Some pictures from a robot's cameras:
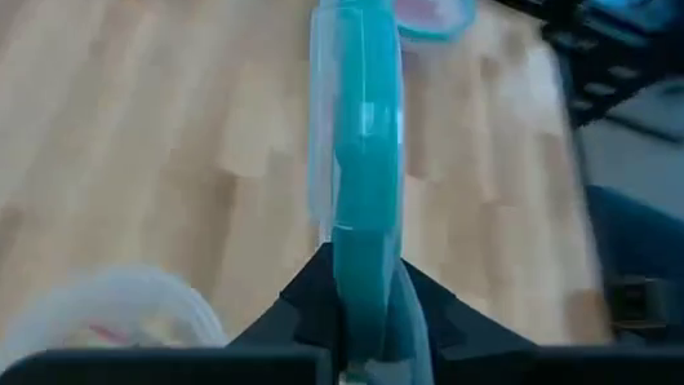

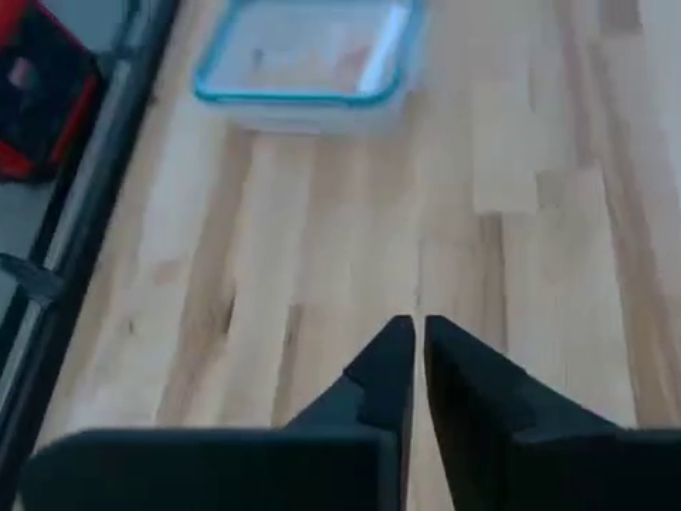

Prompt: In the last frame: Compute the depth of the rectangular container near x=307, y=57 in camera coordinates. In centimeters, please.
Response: 44.9

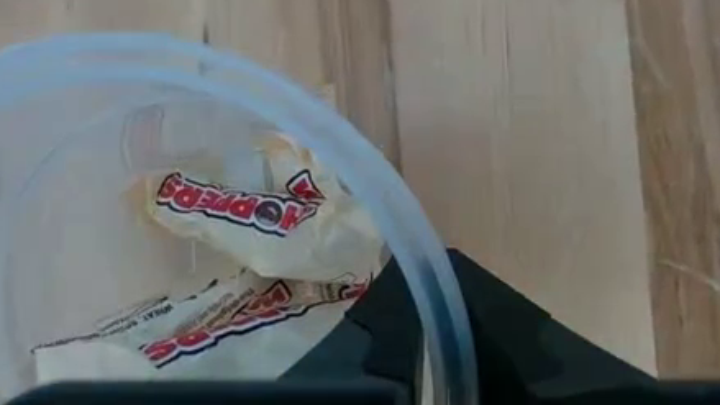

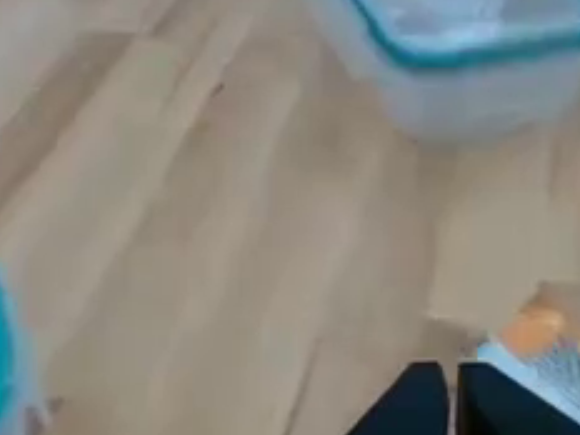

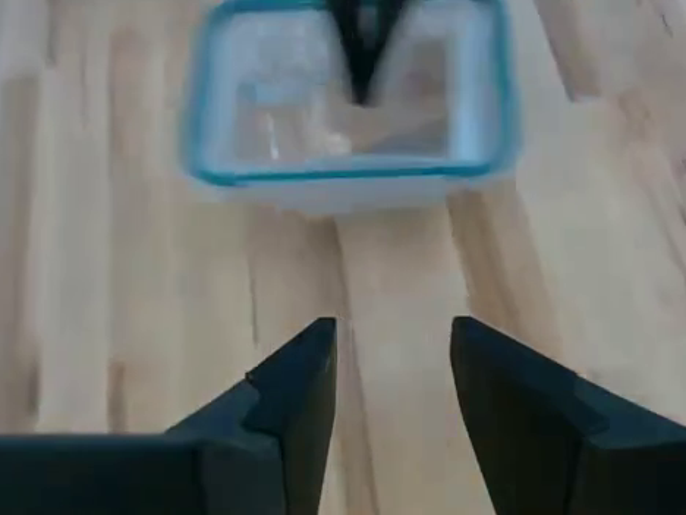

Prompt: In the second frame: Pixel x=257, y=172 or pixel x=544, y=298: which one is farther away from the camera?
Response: pixel x=257, y=172

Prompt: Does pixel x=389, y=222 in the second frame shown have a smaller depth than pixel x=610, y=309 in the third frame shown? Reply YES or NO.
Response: NO

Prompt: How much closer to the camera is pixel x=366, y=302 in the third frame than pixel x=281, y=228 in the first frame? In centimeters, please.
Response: 28.9

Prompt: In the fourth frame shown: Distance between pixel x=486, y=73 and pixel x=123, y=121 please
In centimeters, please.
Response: 18.4

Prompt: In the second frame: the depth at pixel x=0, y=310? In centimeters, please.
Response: 41.4

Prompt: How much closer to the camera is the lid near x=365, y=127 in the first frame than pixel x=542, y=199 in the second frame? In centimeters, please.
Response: 24.9

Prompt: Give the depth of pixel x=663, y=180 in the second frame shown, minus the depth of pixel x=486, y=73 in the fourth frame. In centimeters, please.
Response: -8.6

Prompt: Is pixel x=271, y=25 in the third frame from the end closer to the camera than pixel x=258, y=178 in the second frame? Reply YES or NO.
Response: YES

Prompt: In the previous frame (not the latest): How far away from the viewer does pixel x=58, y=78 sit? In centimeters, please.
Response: 45.7

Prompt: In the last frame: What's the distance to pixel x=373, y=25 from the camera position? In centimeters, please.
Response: 24.8

